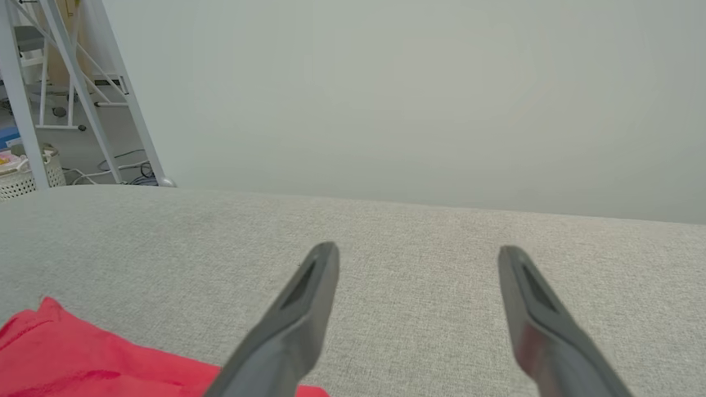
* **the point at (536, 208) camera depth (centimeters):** 64.2
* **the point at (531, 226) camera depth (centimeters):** 40.3
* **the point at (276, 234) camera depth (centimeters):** 42.6
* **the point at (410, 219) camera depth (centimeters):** 43.5
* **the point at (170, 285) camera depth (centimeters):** 36.2
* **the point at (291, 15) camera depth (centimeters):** 64.4
